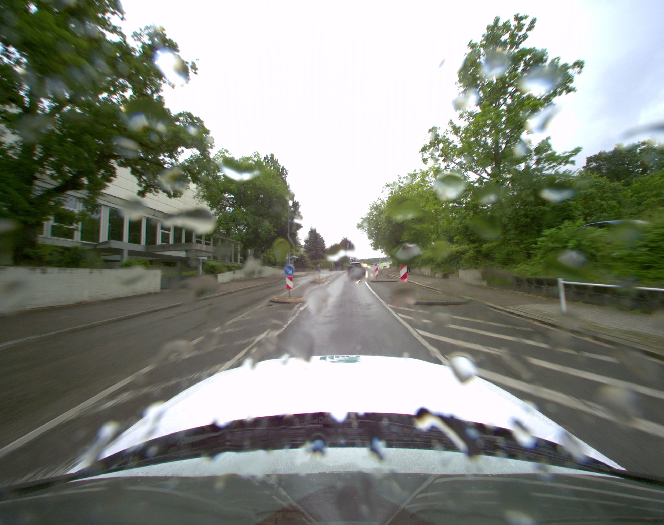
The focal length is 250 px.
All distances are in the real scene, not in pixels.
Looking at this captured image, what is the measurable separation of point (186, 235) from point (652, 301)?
113 feet

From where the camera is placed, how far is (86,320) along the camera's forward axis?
6.67m

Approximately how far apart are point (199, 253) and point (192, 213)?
62.3 feet

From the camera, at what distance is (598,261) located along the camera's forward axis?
7.64 metres

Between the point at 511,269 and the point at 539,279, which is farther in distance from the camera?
the point at 511,269

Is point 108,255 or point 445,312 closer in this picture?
point 445,312

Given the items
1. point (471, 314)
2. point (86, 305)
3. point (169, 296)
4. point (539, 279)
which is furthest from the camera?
point (169, 296)

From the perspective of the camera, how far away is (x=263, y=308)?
8.64m

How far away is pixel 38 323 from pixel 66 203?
20.2ft

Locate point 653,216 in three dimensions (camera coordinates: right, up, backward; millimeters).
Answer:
(7845, 1076, -6146)

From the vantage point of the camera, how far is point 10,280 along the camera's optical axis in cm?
781

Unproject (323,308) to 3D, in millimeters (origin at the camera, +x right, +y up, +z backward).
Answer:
(-450, -1592, -8396)

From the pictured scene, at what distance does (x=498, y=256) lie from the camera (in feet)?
38.7

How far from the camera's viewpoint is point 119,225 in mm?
23391

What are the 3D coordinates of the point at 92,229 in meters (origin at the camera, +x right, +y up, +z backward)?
(-21.60, 2.74, -22.02)

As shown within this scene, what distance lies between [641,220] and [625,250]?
85 centimetres

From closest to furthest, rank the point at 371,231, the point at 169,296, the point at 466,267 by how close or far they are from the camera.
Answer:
the point at 169,296, the point at 466,267, the point at 371,231

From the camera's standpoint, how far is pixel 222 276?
2038 cm

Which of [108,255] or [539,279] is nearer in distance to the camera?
[539,279]

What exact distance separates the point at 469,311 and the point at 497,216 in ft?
24.6

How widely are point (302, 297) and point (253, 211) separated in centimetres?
1721

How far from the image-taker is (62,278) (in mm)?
9190

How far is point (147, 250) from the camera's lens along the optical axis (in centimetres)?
1529
